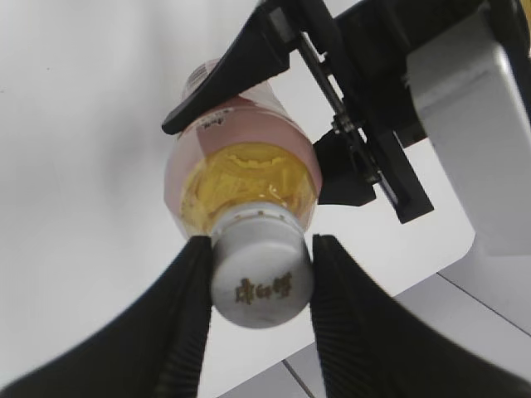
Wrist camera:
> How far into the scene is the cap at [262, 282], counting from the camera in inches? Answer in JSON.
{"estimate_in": 4.0}
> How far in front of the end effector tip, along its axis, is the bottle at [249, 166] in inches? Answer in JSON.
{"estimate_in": 0.9}
